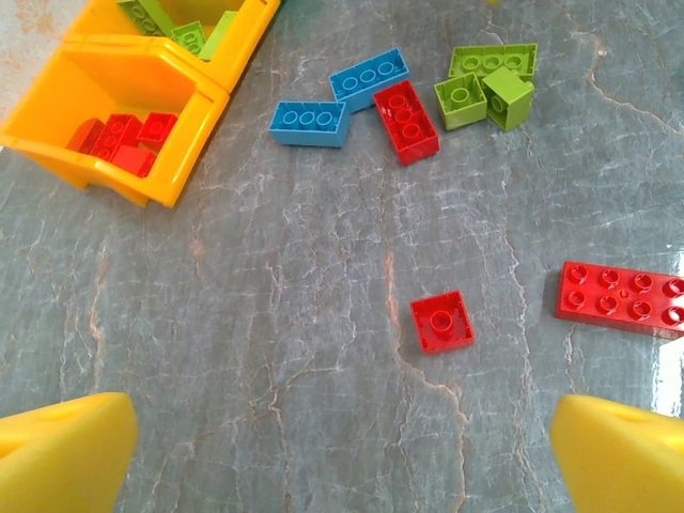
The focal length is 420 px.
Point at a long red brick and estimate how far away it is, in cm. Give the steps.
Pixel: (620, 298)
Edge pixels: (618, 327), (627, 269)
Span in pixels = √((627 − 618)² + (327 − 269)²) = 59 px
True span ≈ 3.4 cm
Distance = focal length × true span ÷ span in pixels = 420 × 3.4 ÷ 59 = 24.2 cm
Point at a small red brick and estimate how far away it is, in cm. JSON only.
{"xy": [440, 322], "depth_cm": 26.3}
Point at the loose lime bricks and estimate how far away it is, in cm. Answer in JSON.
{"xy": [492, 59], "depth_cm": 33.5}
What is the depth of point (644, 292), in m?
0.24
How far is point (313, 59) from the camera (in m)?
0.41
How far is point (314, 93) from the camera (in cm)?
39.2
